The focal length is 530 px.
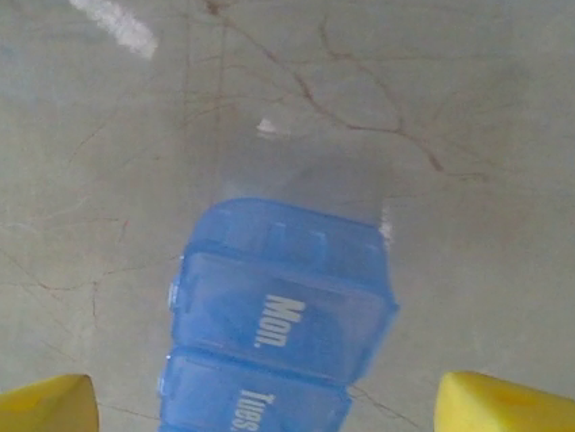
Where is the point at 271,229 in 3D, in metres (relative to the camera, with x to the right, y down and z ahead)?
(-0.003, 0.003, 0.103)

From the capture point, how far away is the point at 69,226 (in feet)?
0.394

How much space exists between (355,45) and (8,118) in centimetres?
7.1

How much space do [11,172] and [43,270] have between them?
0.092ft

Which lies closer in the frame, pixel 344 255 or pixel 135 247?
pixel 344 255

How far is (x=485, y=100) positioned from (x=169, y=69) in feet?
0.186

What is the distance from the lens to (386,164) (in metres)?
0.104

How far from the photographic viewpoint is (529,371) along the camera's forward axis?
132 mm

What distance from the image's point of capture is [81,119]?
4.08 inches

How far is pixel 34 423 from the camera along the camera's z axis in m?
0.071

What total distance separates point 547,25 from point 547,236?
4.3 centimetres

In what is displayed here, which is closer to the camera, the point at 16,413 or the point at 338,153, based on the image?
the point at 16,413

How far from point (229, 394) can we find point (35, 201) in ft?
0.199

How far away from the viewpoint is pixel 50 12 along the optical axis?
92 mm

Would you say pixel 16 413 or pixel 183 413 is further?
pixel 183 413

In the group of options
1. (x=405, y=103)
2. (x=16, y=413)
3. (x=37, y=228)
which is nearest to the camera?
(x=16, y=413)

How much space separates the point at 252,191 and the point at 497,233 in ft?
0.166

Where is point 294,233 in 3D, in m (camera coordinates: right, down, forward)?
(0.001, 0.003, 0.103)

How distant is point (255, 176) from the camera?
0.108 meters

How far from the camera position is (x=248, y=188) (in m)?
0.110

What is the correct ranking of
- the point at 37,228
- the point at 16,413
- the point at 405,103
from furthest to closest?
the point at 37,228 > the point at 405,103 > the point at 16,413

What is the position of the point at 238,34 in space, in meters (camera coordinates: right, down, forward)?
(-0.009, -0.032, 0.091)

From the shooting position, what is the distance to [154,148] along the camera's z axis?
0.106 metres
